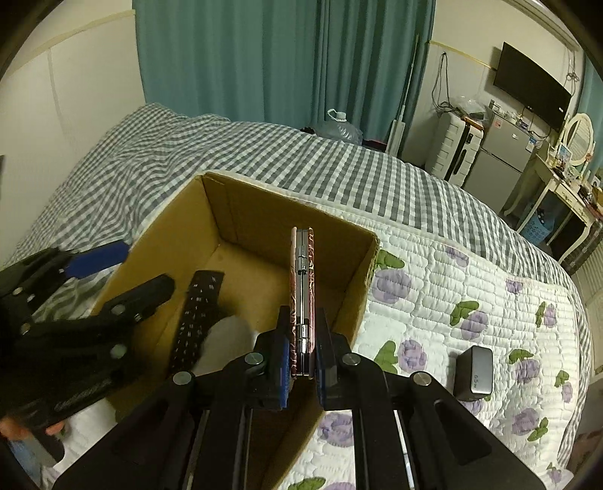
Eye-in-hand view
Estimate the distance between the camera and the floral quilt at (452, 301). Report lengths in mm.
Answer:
247
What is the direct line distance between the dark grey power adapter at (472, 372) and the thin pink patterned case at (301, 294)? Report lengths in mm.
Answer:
252
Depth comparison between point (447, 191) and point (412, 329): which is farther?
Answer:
point (447, 191)
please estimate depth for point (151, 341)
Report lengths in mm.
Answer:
209
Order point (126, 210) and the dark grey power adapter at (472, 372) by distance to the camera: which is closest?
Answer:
dark grey power adapter at (472, 372)
